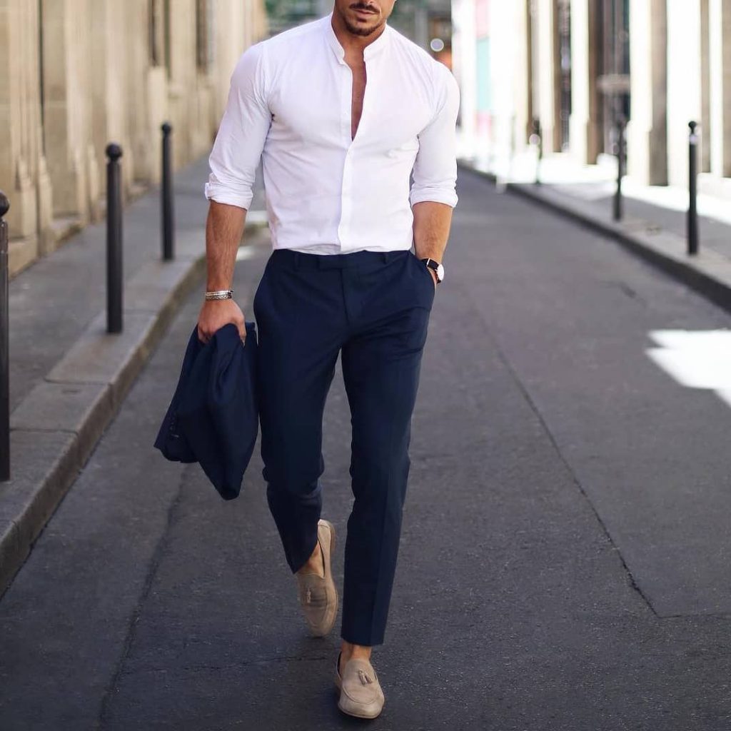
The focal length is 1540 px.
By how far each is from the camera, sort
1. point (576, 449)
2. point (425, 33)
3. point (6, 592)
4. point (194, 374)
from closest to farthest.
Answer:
point (194, 374) < point (6, 592) < point (576, 449) < point (425, 33)

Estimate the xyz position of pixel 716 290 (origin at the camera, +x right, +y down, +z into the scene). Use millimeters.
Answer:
(2493, -535, 10938)

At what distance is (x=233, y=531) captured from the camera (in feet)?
17.7

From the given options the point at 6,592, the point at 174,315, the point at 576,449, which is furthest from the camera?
the point at 174,315

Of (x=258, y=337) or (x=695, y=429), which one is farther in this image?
(x=695, y=429)

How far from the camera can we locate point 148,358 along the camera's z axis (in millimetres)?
8680

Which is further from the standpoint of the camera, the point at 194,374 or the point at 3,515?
the point at 3,515

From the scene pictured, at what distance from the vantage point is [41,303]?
9.82 m

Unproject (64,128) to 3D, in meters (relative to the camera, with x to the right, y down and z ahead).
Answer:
(-2.85, -2.25, 14.58)

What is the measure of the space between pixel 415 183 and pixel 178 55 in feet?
74.5

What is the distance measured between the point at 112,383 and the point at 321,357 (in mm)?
3605

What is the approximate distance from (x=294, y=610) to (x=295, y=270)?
1.20m

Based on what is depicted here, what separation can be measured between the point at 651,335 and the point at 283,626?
5.51m

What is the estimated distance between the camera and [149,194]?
1933 cm

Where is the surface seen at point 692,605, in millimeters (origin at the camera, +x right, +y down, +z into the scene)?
(962, 706, 4523)

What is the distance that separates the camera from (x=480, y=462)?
6.35 m

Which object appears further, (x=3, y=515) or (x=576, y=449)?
(x=576, y=449)

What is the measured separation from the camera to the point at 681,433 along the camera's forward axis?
6785mm

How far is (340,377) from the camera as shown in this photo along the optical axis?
27.3 ft

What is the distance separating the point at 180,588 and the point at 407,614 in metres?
0.75

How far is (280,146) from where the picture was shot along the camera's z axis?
3.83 meters

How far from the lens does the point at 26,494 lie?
528 cm

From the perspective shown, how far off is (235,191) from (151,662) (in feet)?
4.24
